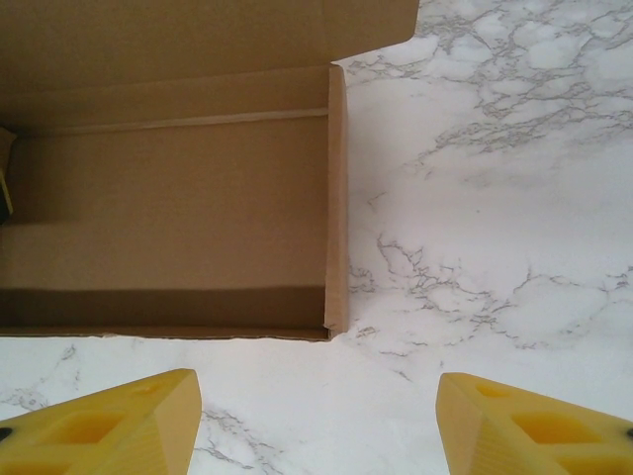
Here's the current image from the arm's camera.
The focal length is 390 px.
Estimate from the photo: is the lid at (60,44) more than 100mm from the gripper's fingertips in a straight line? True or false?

True.

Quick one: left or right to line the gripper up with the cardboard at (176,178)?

left

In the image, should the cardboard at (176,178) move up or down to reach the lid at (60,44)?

up

